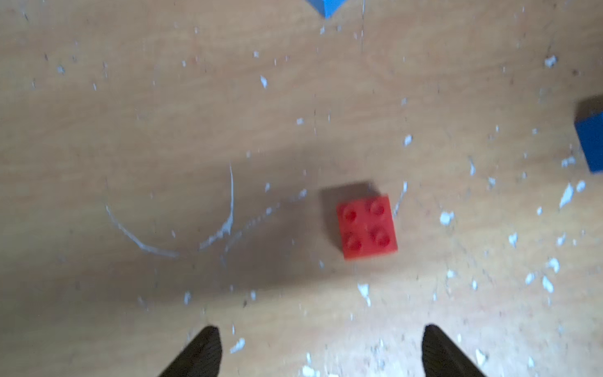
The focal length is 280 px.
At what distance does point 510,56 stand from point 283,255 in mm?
193

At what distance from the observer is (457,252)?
0.169 m

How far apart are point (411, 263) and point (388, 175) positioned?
2.12 inches

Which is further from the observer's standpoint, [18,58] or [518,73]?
[18,58]

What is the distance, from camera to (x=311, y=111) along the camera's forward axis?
189 millimetres

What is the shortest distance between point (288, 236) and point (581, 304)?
180mm

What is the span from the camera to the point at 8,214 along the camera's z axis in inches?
8.46

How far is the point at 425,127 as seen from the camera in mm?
177

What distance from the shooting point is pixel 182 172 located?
198mm

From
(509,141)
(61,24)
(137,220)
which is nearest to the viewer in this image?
(509,141)

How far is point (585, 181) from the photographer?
0.530 ft

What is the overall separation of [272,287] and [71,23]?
244mm

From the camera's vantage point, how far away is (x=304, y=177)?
186 mm

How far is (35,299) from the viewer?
207mm

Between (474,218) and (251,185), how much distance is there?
14.6 centimetres

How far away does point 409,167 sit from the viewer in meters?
0.177

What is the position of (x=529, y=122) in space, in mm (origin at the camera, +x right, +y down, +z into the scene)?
(145, -39, 169)

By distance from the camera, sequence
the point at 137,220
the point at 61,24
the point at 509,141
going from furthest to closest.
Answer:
the point at 61,24 → the point at 137,220 → the point at 509,141

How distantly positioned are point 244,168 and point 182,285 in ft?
0.279

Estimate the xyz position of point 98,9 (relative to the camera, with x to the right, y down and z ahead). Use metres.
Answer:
(-0.156, -0.130, 0.218)

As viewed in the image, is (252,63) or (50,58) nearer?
(252,63)

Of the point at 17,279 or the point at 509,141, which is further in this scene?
the point at 17,279

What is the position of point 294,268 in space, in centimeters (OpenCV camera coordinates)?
(-0.4, 4.9, 18.3)
